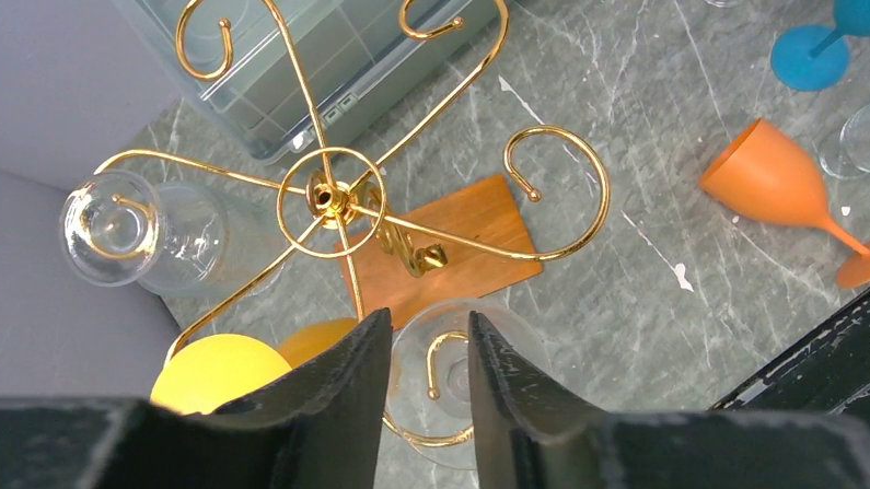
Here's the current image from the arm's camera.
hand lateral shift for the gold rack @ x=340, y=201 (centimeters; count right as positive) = -4.8
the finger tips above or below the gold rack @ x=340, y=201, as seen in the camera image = below
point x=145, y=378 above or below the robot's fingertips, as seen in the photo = below
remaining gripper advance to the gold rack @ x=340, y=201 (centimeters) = 9.2
